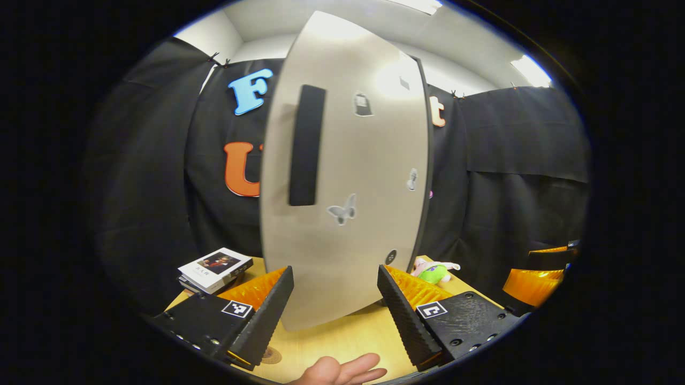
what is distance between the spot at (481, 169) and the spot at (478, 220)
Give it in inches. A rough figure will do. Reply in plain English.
The actual distance between the spot at (481, 169) and the spot at (478, 220) is close to 15 inches.

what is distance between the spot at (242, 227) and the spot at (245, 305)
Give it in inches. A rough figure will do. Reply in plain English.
The actual distance between the spot at (242, 227) and the spot at (245, 305) is close to 31 inches.

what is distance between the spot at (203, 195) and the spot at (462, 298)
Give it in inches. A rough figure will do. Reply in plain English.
The actual distance between the spot at (203, 195) and the spot at (462, 298) is close to 39 inches.

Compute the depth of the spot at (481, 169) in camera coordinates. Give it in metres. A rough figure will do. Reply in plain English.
In this image, the depth of the spot at (481, 169) is roughly 0.84 metres.

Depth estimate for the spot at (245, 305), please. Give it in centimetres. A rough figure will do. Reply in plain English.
The distance from the camera to the spot at (245, 305) is 7 centimetres.

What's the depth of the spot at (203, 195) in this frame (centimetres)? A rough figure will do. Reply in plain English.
Relative to the camera, the spot at (203, 195) sits at a depth of 67 centimetres.

